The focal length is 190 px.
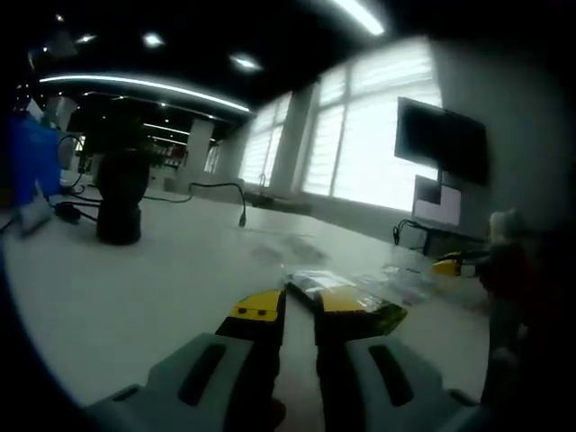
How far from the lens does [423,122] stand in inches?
29.97

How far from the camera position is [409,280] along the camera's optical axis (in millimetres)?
340

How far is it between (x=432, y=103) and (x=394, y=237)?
3.875 ft

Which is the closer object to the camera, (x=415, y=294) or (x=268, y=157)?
(x=415, y=294)

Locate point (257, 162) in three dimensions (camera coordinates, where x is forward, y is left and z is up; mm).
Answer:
(3655, 711, 940)

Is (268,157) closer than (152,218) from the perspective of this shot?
No

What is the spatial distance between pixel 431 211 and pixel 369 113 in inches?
50.17

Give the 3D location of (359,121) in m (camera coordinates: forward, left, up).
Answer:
(1.749, -0.685, 0.914)

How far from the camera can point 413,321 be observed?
0.580ft

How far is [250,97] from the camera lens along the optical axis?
3.449 m

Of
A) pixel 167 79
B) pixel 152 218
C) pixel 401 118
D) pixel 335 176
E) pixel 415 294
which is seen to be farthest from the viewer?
pixel 167 79

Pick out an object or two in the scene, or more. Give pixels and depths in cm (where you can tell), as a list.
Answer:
- black cylindrical speaker [120,200]
- yellow-and-black flat pouch [388,318]: 17.3 cm

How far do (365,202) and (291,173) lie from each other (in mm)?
1226

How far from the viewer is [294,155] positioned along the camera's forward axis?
2.514 m

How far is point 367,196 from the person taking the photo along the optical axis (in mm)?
1636

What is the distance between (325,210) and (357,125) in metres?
0.976

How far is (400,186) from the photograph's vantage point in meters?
1.360

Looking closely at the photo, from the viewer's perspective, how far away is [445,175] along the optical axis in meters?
0.863
